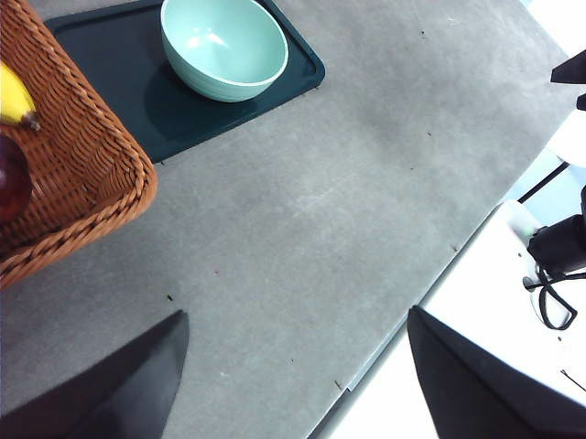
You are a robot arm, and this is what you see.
How far back from the lens is pixel (x=146, y=37)? Use a full sentence.
The distance from the camera to pixel (x=146, y=37) is 424 mm.
What's the camera's distance to pixel (x=309, y=32)? Use a full sentence.
Along the camera's viewing axis, pixel (x=309, y=32) is 538 mm out.
What's the distance to pixel (x=430, y=209) from the camera position? Use a full sentence.
The camera is separated from pixel (x=430, y=209) by 499 mm.
Pixel (x=205, y=395) to pixel (x=312, y=94), how far? Use a full sentence.
Measured point to point, pixel (x=205, y=395) and pixel (x=312, y=94) are 345 mm apart.
Based on this photo, what's the distance between pixel (x=146, y=37) and pixel (x=260, y=331)? Use a full sentence.
distance from pixel (x=146, y=37) to pixel (x=260, y=331) is roughly 313 mm
What's the distance from my viewpoint to pixel (x=222, y=339)? Use a full sentence.
Pixel (x=222, y=339) lies at roughly 339 mm from the camera.
how far away is pixel (x=430, y=209) from pixel (x=309, y=32)
Use a full sentence.
Pixel (x=309, y=32) and pixel (x=430, y=209) sit about 274 mm from each other.
Would you say pixel (x=205, y=395) sits under 700 mm away from the camera?
yes
